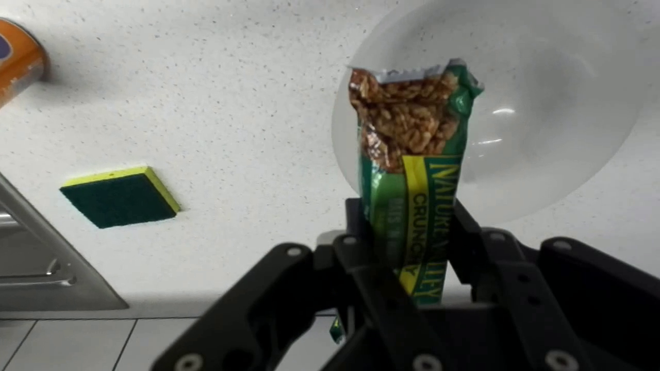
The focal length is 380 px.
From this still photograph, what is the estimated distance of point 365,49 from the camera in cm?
28.2

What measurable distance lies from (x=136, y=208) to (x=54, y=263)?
0.26 metres

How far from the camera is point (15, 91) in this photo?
0.31m

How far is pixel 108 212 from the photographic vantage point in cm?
44.9

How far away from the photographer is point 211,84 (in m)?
0.34

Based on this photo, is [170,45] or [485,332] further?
[170,45]

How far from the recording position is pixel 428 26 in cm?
29.4

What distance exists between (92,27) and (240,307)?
1.058ft

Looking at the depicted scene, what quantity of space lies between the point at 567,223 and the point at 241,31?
0.41 metres

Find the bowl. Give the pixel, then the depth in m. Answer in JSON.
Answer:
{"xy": [561, 170], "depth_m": 0.320}

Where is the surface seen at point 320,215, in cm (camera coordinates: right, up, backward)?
(-1.6, -4.1, -45.6)

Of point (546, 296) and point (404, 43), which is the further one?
point (404, 43)

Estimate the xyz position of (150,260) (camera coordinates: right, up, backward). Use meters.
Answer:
(-0.266, -0.116, -0.546)

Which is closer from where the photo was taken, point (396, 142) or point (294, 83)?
point (396, 142)

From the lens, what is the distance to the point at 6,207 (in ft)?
1.56

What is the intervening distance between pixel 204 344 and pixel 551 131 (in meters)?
0.33

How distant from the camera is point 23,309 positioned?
2.219 ft

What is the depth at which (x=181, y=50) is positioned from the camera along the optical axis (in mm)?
322
